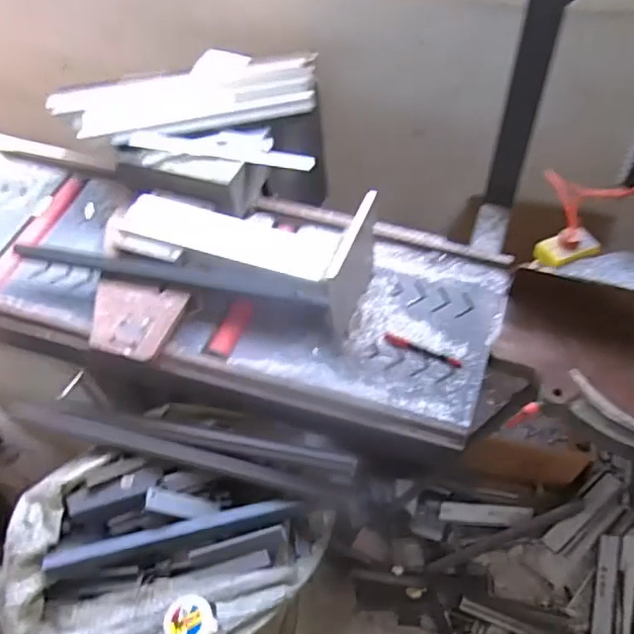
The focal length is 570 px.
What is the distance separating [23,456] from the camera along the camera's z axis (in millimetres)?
1666

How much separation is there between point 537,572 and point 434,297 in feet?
2.551

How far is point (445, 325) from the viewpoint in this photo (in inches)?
38.73

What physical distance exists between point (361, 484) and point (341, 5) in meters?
1.161

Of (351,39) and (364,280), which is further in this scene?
(351,39)

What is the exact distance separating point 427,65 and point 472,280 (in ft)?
2.266

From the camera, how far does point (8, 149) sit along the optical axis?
1352 millimetres

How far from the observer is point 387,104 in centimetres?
162.5

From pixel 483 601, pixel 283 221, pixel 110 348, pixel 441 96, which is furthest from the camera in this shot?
pixel 441 96

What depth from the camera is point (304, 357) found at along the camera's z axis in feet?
3.108

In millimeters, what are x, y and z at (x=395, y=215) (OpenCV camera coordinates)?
(246, -291, 1775)

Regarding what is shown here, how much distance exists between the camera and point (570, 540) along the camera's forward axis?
131.8 centimetres

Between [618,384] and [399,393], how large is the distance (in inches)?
15.53

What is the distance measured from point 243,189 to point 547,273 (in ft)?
1.832

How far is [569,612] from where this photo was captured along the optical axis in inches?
49.22

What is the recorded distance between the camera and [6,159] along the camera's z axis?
1318 millimetres

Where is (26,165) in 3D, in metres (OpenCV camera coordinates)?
(-0.571, -0.288, 1.296)

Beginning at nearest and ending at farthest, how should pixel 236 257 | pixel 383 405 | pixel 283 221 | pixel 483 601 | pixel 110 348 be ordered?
pixel 383 405
pixel 110 348
pixel 236 257
pixel 283 221
pixel 483 601

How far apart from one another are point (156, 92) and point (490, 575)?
50.32 inches

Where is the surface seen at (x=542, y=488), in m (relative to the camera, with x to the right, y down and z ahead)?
(0.587, 0.447, 1.384)

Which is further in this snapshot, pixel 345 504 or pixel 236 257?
pixel 345 504

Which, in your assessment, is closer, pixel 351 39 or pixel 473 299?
pixel 473 299

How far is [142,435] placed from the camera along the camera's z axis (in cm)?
90.0
